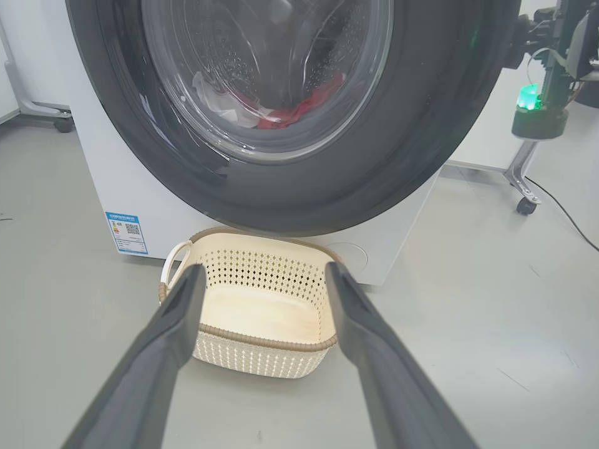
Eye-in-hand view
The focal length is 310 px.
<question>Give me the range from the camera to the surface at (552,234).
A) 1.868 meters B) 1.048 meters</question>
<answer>B)</answer>
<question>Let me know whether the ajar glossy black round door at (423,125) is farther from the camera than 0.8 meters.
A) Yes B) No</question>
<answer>B)</answer>
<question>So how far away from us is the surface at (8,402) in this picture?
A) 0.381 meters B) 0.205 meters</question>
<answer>A)</answer>
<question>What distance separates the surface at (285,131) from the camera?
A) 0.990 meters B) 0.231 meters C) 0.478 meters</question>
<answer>C)</answer>
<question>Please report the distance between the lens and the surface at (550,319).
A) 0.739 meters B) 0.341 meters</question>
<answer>A)</answer>
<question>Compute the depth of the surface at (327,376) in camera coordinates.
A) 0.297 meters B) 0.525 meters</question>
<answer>B)</answer>
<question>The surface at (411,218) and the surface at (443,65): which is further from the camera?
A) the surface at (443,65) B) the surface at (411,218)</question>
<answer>B)</answer>
